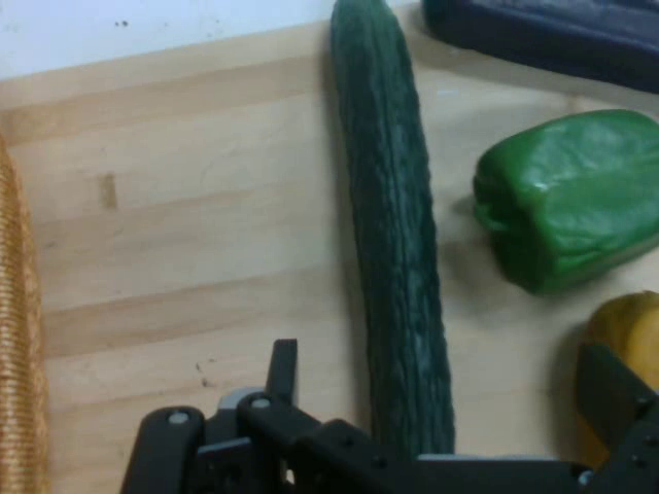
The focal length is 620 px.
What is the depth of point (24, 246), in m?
0.298
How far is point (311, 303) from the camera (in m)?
0.304
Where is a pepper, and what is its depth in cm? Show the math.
Pixel: (566, 190)
Edge pixels: (547, 123), (607, 268)
Size in pixels = √((607 − 547)² + (268 − 123)²) = 157 px
True size ≈ 6.8 cm
Depth = focal length × true size / size in pixels = 620 × 6.8 / 157 = 26.9 cm
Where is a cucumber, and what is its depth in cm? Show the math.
Pixel: (378, 98)
Edge pixels: (356, 230), (433, 222)
Size in pixels = √((433 − 356)² + (230 − 222)²) = 77 px
True size ≈ 3.5 cm
Depth = focal length × true size / size in pixels = 620 × 3.5 / 77 = 28.2 cm
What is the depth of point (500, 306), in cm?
29.8
